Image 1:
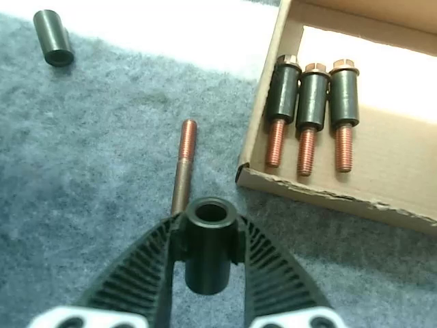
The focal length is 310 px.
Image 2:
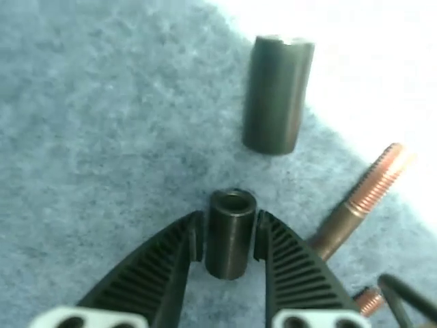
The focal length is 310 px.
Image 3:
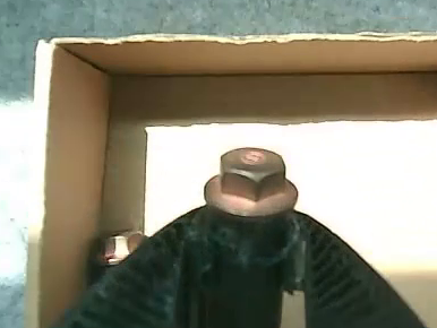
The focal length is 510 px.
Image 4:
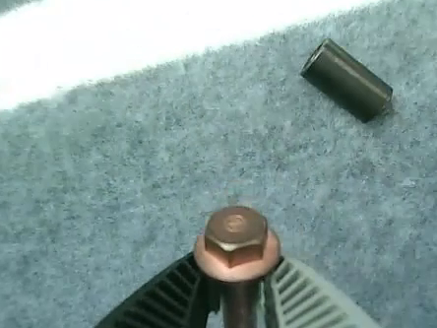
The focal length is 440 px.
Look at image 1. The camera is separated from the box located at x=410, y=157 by 8.2 inches.
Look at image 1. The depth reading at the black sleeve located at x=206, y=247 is 4.4 inches.
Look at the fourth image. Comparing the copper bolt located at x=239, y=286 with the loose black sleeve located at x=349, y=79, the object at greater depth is the loose black sleeve.
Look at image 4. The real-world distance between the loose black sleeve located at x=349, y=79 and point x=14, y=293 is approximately 7.8 inches.
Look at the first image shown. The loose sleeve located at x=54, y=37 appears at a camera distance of 7.9 inches.
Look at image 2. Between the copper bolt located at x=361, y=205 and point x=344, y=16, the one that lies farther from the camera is the copper bolt located at x=361, y=205.
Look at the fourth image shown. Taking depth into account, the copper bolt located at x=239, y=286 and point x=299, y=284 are 0.6 inches apart.
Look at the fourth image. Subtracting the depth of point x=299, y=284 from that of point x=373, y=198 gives 3.5 inches.
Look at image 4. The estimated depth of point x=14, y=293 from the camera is 9.4 inches.
